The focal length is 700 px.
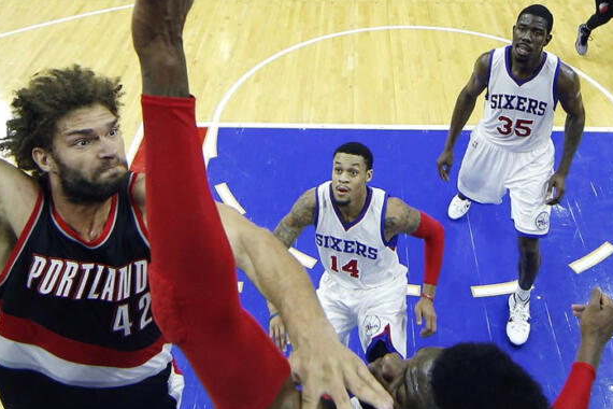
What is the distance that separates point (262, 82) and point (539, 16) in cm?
320

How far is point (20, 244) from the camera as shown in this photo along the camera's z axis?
230cm

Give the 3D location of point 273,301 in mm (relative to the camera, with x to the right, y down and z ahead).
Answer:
(-79, 234, 1686)

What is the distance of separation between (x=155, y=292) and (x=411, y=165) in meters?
4.65

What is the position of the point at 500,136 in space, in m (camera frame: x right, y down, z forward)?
(1.28, -0.45, 4.57)

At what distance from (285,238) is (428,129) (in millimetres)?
2753

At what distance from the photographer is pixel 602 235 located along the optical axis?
4963mm

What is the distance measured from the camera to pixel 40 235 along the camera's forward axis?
2323mm

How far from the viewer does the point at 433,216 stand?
5.21 meters

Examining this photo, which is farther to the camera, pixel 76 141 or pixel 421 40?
pixel 421 40

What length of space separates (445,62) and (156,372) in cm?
518

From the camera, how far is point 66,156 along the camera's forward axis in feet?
8.01

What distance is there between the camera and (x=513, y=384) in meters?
1.40

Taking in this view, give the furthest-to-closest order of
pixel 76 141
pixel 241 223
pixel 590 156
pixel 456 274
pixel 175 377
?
pixel 590 156
pixel 456 274
pixel 175 377
pixel 76 141
pixel 241 223

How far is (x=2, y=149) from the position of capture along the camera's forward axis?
2.96 metres

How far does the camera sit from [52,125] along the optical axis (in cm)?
251

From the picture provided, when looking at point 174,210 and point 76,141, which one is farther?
point 76,141

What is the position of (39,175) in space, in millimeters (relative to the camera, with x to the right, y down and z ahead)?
(-967, -105, 2523)

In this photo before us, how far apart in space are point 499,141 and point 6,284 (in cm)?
326

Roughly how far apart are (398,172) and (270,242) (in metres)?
3.72

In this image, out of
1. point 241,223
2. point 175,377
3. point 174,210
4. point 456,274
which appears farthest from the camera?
point 456,274

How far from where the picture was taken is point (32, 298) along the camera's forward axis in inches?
92.3

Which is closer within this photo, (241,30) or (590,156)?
(590,156)
